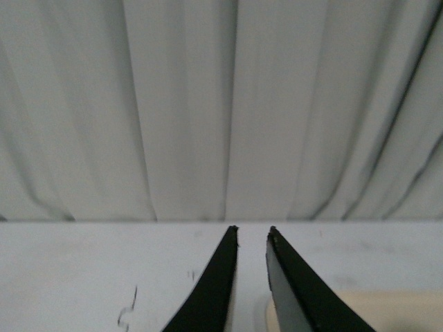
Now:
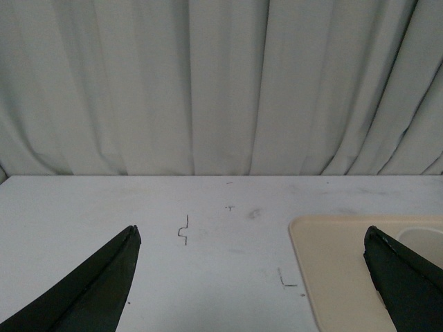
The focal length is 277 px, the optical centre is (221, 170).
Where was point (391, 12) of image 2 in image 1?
[405, 25]
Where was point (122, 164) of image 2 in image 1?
[65, 210]
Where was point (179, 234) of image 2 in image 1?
[119, 321]
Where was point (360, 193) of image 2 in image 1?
[362, 249]
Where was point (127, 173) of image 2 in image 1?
[73, 218]
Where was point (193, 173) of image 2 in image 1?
[155, 218]
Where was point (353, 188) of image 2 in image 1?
[352, 242]
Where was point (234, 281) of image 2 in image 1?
out of view
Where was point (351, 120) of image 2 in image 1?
[351, 161]
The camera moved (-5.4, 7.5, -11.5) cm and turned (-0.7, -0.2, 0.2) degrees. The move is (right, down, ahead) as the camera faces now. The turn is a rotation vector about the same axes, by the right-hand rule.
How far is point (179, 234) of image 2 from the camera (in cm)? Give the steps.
Same point in image 1: (119, 321)
Lens distortion: small
With the camera's turn undone = (119, 321) rotated by (0.7, 0.2, -0.2) degrees = (121, 317)
Shift in y = 317 - 234 = 83 px
Pixels from centre = 317 - 170 = 147 px
Depth = (focal length * move down - pixels from centre * move ahead) / shift = (277 * 7.5 - 147 * (-11.5)) / 83 = (2077.5 - (-1690.5)) / 83 = 3768 / 83 = 45.4 cm
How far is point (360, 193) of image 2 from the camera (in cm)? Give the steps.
Same point in image 1: (362, 249)
Lens distortion: small
With the camera's turn undone = (362, 249) rotated by (0.7, 0.2, -0.2) degrees = (363, 245)
Shift in y = 245 - 193 = 52 px
Pixels from centre = 245 - 170 = 75 px
Depth = (focal length * move down - pixels from centre * move ahead) / shift = (277 * 7.5 - 75 * (-11.5)) / 52 = (2077.5 - (-862.5)) / 52 = 2940 / 52 = 56.5 cm
